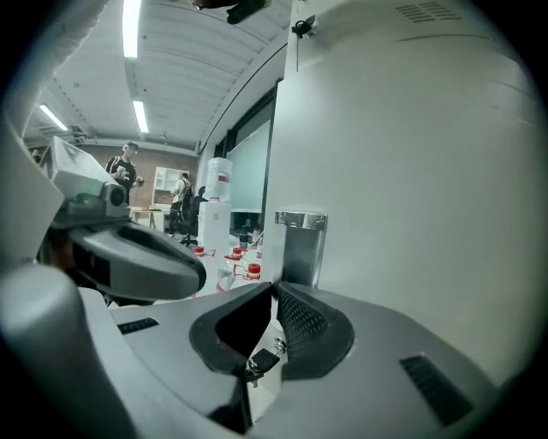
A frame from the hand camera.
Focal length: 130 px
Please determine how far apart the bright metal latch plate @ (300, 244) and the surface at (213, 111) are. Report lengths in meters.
3.346 meters.

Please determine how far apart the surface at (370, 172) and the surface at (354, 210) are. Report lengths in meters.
0.035 meters.

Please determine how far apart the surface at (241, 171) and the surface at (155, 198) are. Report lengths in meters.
3.054 meters.

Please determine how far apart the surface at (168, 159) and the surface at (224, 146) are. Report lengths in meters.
2.105 meters.

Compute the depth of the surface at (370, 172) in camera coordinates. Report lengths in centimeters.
9.1 centimeters.

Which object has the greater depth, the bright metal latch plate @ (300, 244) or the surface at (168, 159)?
The surface at (168, 159).

